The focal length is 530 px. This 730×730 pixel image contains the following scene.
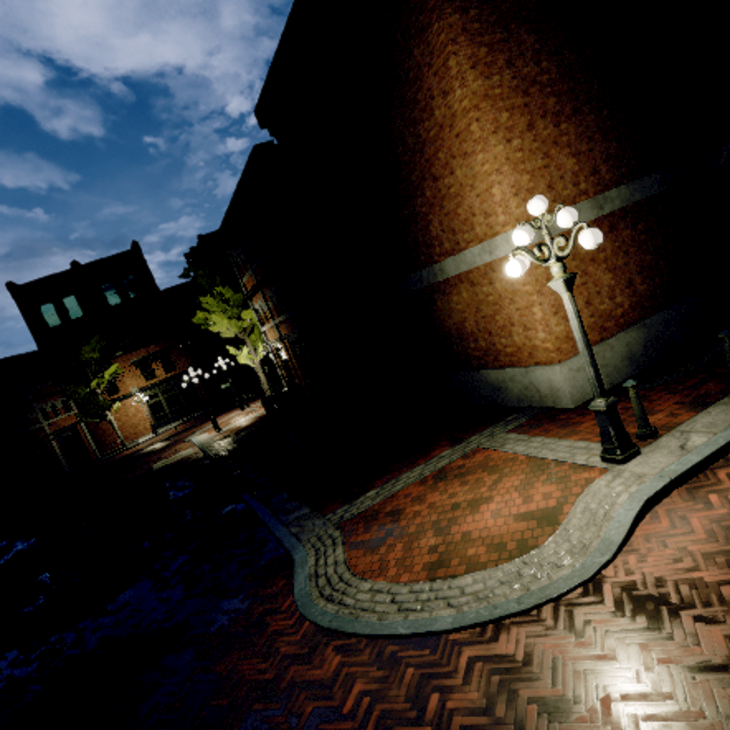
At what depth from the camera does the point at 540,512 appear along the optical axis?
685 cm

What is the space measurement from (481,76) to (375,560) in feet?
27.8

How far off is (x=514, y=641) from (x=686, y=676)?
1405 mm

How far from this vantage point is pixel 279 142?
17.6m

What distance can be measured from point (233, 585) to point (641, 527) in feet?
19.8

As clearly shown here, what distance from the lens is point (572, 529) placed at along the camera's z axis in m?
6.22

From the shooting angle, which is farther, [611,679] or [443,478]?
[443,478]

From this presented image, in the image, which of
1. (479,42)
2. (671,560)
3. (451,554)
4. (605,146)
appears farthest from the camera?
(605,146)

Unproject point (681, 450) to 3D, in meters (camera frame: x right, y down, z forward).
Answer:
(4.07, 1.12, 6.97)

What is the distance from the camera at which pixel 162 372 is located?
1789 inches

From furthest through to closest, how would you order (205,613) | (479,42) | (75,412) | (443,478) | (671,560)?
(75,412)
(479,42)
(443,478)
(205,613)
(671,560)

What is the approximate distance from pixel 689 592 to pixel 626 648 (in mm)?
861

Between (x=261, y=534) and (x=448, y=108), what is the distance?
349 inches

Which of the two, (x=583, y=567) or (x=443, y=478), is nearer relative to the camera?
(x=583, y=567)

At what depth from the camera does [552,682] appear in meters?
4.22

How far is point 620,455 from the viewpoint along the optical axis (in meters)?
7.15

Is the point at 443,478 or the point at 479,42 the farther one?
the point at 479,42

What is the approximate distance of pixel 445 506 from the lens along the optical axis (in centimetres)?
797

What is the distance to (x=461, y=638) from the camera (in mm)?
5137

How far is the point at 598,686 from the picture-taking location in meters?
4.04

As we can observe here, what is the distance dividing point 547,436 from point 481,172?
16.3 feet

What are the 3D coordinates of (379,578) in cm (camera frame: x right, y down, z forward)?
(17, 283, 681)

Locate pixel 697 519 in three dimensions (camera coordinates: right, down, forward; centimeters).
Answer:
(350, 165, 566)
